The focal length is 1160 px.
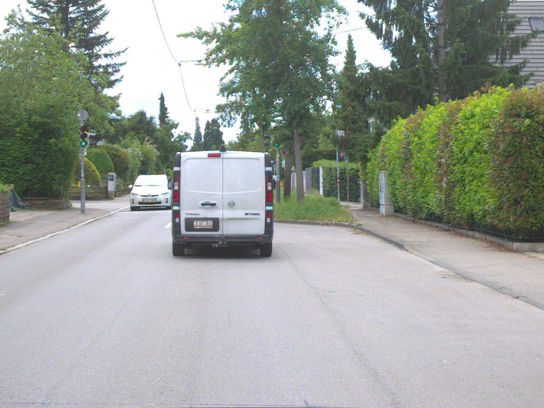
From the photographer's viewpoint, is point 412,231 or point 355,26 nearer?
point 412,231

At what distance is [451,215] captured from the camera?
91.4ft

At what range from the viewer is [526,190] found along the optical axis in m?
21.9

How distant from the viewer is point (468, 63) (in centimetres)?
4120

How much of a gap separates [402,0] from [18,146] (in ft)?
53.6

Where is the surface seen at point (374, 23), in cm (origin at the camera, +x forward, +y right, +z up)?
(4595, 404, 705)

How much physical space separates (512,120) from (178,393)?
49.4 feet

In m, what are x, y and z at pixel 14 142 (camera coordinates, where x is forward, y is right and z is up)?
(46.75, -10.36, 2.46)

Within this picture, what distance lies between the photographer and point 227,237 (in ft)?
66.5

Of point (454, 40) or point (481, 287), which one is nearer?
point (481, 287)

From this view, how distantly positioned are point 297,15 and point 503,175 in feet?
55.9

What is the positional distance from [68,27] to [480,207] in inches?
2145

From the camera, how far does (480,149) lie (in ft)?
80.8

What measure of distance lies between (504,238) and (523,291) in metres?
9.77

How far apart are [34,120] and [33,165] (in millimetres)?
1806

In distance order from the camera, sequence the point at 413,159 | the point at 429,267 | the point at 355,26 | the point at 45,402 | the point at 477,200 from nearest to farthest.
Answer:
the point at 45,402 → the point at 429,267 → the point at 477,200 → the point at 413,159 → the point at 355,26

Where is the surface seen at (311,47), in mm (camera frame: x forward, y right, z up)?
(37232, 1256, 4959)

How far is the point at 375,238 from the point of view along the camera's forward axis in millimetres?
28349

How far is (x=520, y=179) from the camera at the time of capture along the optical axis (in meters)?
21.9

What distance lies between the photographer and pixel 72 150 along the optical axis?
153 ft

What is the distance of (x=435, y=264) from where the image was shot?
20.8 m

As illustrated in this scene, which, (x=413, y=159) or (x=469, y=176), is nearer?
(x=469, y=176)

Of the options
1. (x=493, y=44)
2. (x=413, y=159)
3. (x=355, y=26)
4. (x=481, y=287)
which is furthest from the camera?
(x=493, y=44)
